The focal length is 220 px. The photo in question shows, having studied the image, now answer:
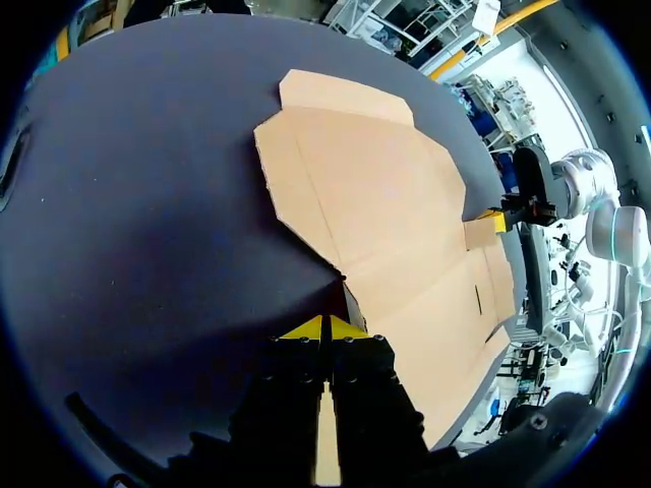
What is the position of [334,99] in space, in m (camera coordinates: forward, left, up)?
(0.171, -0.006, 0.130)

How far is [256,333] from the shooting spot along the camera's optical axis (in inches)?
3.97

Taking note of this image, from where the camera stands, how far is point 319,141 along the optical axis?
0.493 ft

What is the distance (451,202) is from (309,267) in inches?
7.81

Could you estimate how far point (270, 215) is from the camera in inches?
4.80

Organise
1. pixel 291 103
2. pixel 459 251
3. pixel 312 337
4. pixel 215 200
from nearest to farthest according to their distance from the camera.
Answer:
1. pixel 312 337
2. pixel 215 200
3. pixel 291 103
4. pixel 459 251

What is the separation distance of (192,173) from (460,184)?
0.945 ft

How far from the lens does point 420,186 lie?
7.90 inches

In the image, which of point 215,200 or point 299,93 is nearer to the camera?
point 215,200

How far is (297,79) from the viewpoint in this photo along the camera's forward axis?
146mm

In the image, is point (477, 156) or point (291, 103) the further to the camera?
point (477, 156)

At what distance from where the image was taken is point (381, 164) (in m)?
0.179

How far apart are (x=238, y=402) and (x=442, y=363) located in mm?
182

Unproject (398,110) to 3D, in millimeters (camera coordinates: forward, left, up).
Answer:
(222, -88, 159)

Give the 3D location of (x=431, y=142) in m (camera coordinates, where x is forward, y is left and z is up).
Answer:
(0.241, -0.139, 0.127)

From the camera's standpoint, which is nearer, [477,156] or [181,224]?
[181,224]

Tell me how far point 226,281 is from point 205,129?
0.327 ft

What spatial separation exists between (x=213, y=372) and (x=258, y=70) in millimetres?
234

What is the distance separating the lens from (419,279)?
16.8 centimetres

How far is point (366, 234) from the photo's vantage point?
0.485ft

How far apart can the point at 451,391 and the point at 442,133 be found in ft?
1.249

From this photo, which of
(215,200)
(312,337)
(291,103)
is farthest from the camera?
(291,103)

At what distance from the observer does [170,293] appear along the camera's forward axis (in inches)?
3.33
